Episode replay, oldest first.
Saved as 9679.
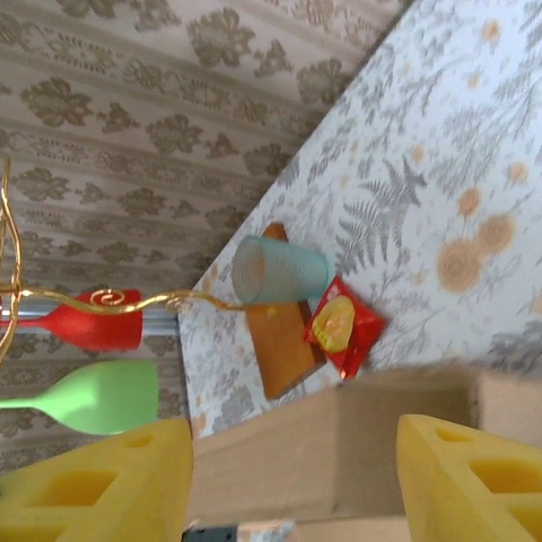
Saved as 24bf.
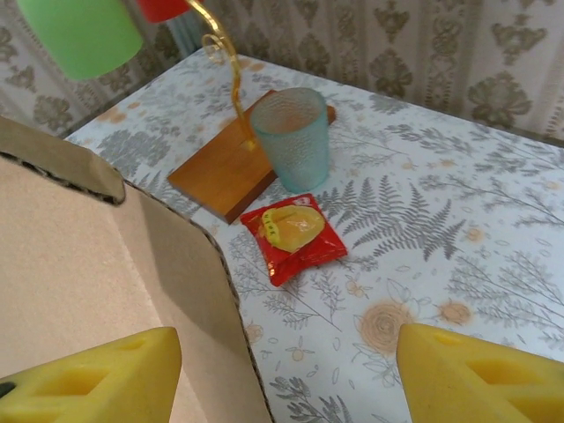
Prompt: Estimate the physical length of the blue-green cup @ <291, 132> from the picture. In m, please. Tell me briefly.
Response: 0.112 m, roughly.

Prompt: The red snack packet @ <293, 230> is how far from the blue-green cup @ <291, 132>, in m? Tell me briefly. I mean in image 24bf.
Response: Approximately 0.093 m.

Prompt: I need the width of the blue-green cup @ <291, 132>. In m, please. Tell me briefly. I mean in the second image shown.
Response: 0.070 m or so.

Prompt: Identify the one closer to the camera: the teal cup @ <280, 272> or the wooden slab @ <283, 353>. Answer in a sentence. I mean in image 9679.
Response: The teal cup is closer to the camera.

